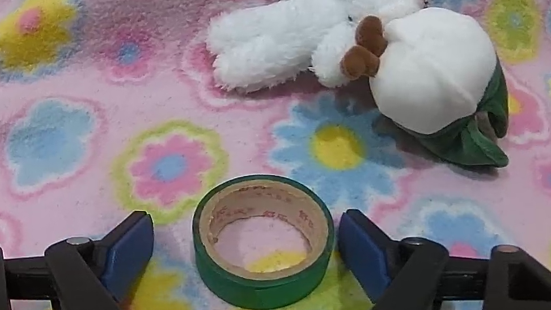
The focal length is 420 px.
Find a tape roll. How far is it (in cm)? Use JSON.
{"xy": [276, 197], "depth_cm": 14.8}
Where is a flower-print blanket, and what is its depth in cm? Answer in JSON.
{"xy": [2, 74], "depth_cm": 20.4}
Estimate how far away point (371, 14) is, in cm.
18.4
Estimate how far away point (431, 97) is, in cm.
15.0
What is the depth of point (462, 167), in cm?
17.7
